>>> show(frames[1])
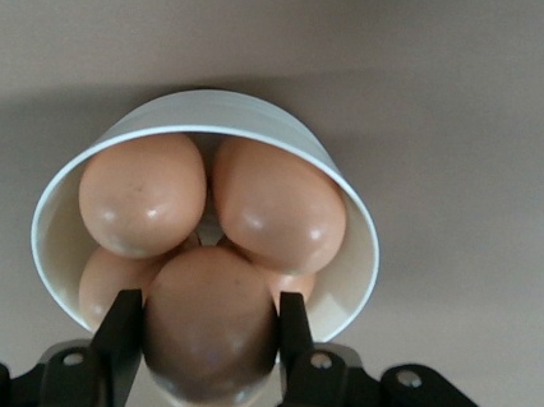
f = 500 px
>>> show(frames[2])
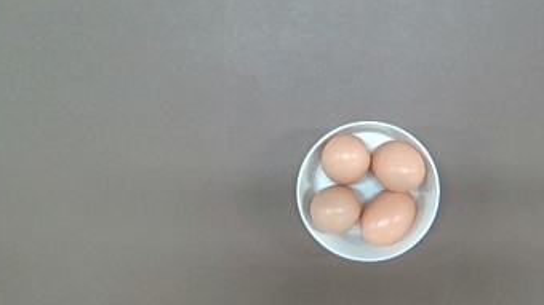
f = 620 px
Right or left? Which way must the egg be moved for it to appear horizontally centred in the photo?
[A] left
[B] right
A
